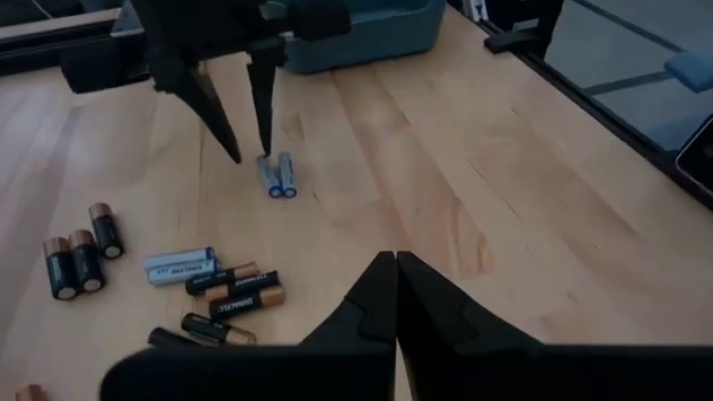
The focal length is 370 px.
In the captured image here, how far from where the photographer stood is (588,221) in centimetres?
23.8

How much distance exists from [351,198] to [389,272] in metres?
0.18

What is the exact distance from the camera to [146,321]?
215 mm

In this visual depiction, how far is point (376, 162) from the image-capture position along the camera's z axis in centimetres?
29.5

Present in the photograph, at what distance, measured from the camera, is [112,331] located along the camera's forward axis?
0.694 ft

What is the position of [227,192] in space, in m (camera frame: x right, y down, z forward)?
(-0.100, -0.006, 0.284)

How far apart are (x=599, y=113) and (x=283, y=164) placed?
27.5cm

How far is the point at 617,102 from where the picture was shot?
164.5cm

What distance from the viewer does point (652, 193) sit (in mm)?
250

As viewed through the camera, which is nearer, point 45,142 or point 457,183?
point 457,183

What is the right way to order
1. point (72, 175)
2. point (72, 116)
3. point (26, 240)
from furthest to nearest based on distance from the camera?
point (72, 116)
point (72, 175)
point (26, 240)

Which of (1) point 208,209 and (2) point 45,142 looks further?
(2) point 45,142

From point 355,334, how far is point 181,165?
296 mm

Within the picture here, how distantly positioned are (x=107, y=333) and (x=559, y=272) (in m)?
0.27

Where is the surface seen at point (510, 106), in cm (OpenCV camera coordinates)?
(14.0, -8.5, 33.1)

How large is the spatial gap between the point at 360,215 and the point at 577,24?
102.33 inches

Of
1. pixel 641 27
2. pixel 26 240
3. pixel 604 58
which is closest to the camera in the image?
pixel 26 240

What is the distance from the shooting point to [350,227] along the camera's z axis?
0.25 meters

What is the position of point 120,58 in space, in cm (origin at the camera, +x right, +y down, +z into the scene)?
(-15.0, -9.0, 23.3)

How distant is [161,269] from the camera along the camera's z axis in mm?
229

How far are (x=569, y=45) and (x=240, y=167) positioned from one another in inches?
91.31

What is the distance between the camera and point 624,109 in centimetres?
160.9

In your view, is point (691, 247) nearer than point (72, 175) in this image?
Yes
